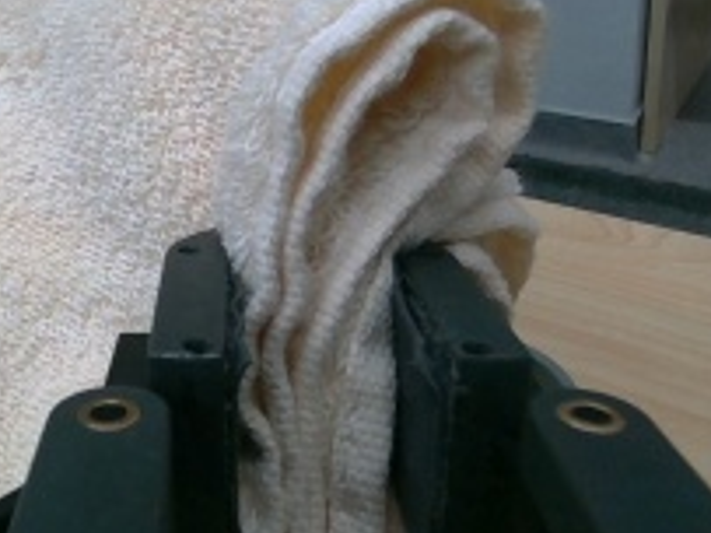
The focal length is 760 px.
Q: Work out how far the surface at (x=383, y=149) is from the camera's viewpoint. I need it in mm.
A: 94 mm
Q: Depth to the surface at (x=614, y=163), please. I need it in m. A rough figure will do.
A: 1.50 m
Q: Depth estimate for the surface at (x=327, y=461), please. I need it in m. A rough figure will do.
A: 0.09 m
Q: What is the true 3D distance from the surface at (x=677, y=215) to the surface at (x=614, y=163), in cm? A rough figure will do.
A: 15 cm
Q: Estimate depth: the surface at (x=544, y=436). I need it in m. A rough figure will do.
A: 0.07 m
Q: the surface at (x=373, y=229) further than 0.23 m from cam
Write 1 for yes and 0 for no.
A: 0
